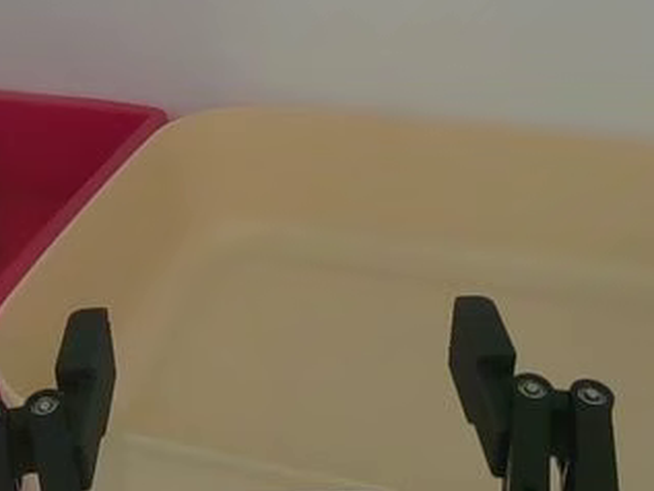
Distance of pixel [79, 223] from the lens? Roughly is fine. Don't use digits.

thirty-three centimetres

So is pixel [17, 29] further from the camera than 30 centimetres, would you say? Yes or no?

yes

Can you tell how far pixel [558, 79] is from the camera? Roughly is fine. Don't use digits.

forty-two centimetres

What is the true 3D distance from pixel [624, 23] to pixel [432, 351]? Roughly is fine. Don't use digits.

eighteen centimetres

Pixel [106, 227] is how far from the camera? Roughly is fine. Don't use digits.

thirty-five centimetres

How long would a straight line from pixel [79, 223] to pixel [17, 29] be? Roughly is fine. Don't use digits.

twenty centimetres

